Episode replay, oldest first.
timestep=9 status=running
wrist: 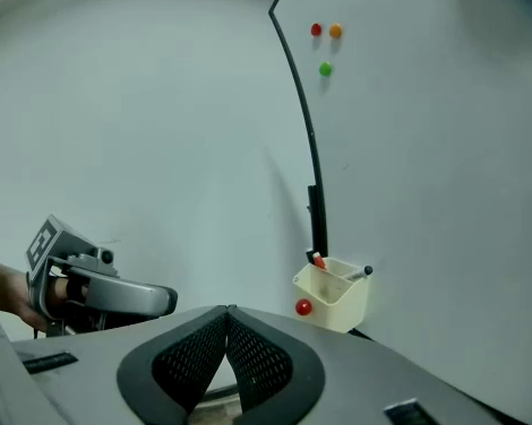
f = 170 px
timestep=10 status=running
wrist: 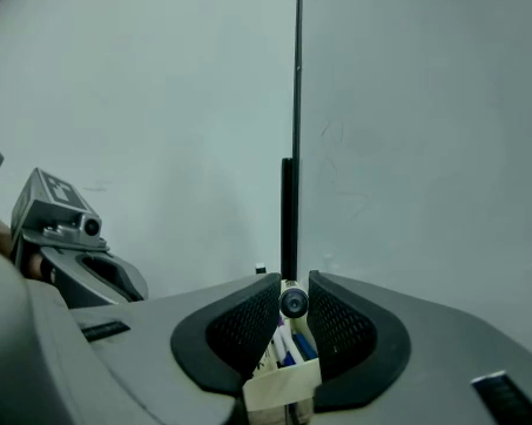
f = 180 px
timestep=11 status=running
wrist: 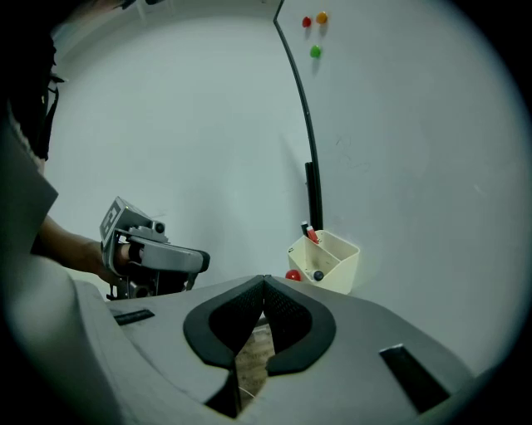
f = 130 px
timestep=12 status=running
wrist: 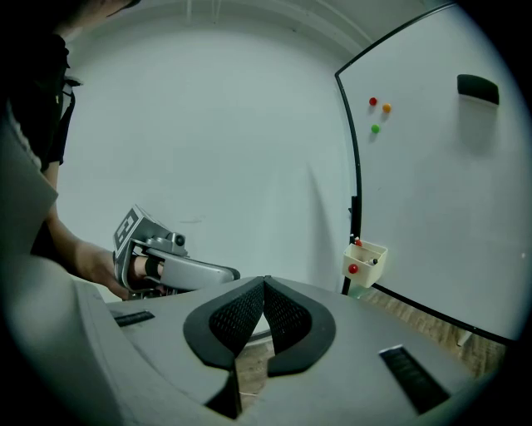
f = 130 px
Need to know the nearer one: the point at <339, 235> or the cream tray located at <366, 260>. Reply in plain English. That would be the cream tray located at <366, 260>.
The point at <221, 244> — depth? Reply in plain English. Roughly 24.7 in.
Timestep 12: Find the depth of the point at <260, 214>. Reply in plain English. Roughly 27.2 in.
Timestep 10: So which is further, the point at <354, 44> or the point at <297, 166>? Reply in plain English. The more distant is the point at <297, 166>.
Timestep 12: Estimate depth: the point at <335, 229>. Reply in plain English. Estimated at 35.4 in.
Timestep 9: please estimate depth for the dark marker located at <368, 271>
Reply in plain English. Looks like 10.4 in.
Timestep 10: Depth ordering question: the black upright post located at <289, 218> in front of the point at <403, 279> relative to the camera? No.
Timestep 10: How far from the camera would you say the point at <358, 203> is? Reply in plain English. About 3.6 in from the camera.
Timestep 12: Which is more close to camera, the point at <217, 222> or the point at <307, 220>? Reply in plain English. Should be the point at <217, 222>.
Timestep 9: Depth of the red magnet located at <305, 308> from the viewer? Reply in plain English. About 10.9 in from the camera.
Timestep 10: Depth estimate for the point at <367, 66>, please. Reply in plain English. 2.6 in from the camera.
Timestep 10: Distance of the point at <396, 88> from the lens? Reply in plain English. About 2.0 in from the camera.
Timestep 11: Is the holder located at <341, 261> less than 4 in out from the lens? No.
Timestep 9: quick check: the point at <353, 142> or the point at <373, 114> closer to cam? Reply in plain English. The point at <373, 114> is closer.
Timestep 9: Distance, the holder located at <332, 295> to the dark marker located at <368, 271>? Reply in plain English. ~3.1 in
